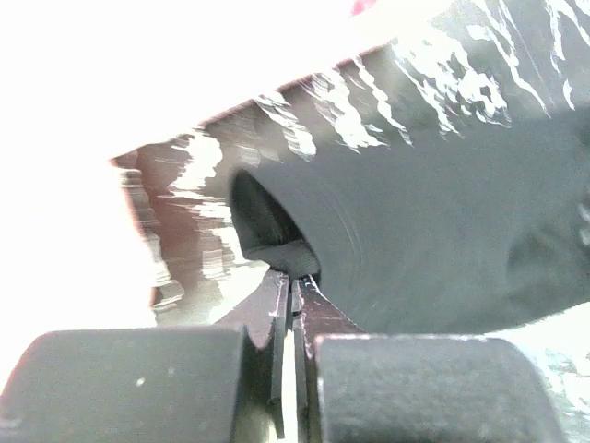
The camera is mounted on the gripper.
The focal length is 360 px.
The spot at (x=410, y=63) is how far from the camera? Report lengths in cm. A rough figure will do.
about 37cm
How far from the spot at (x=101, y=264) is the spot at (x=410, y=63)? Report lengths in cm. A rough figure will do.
about 38cm
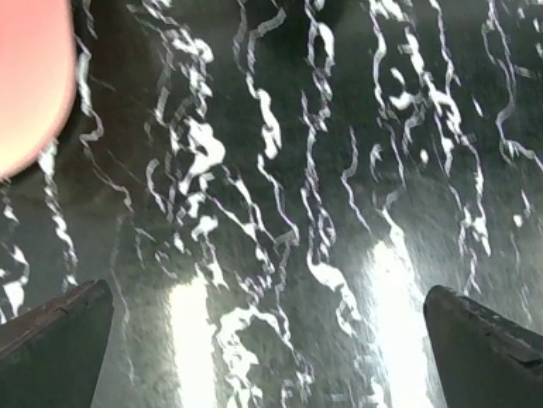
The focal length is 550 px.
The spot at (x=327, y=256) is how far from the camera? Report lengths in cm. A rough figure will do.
about 43cm
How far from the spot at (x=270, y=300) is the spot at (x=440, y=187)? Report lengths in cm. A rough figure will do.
about 16cm
